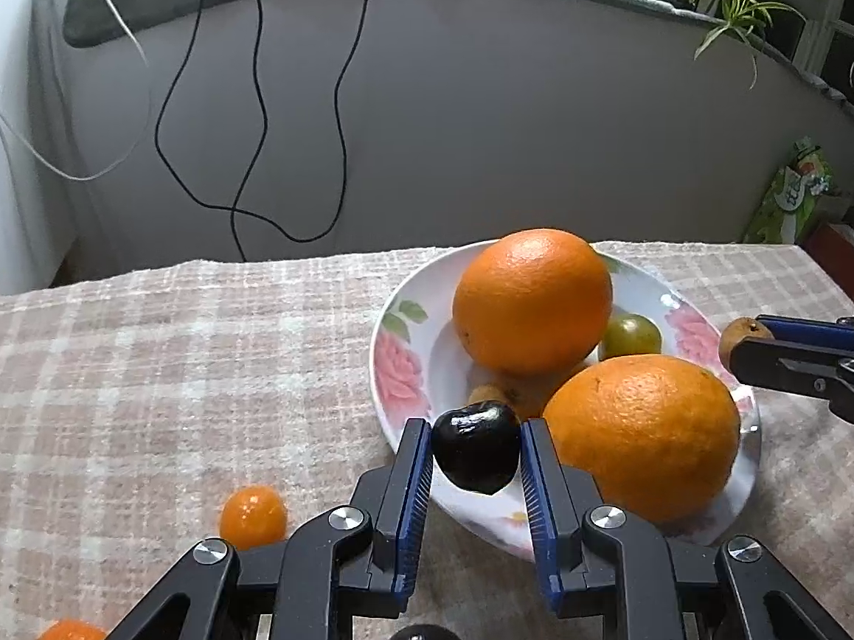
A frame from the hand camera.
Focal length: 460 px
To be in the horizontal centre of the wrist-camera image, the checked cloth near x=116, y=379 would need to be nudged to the right.
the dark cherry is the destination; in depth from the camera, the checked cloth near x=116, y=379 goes closer
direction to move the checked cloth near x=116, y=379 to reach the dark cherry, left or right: right
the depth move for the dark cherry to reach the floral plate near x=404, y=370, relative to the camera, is farther
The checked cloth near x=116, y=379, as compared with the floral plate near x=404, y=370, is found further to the left in the image.
